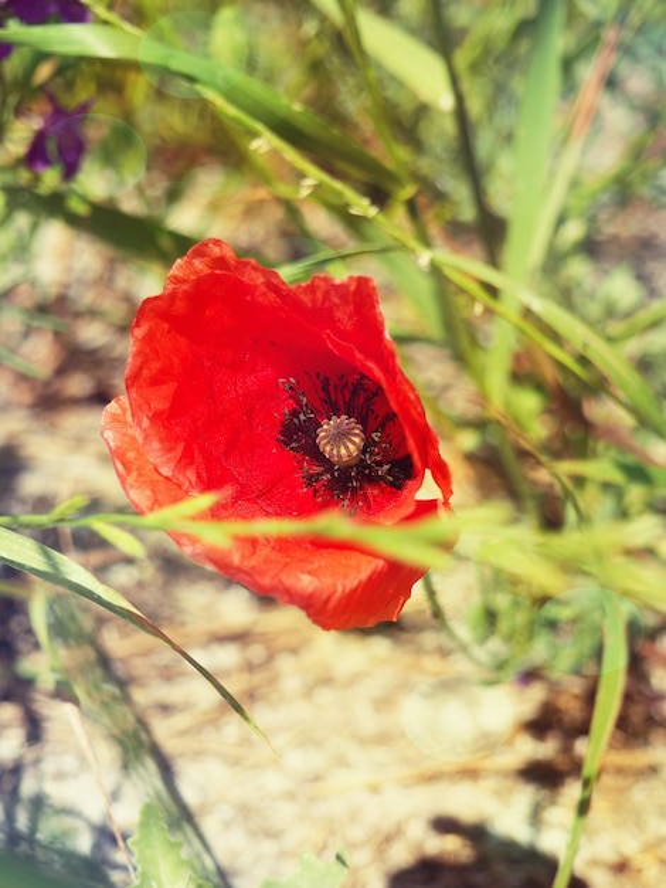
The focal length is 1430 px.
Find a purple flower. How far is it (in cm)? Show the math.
Pixel: (58, 141)
Edge pixels: (41, 172), (84, 102)
Size in pixels = sqrt((84 - 41)**2 + (172 - 102)**2) = 82 px
Real size ~ 2.0 cm
Distance = focal length * real size / size in pixels = 1430 * 2.0 / 82 = 34.9 cm
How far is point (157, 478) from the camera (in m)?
0.259
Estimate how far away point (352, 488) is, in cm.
29.6
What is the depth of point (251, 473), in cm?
28.5
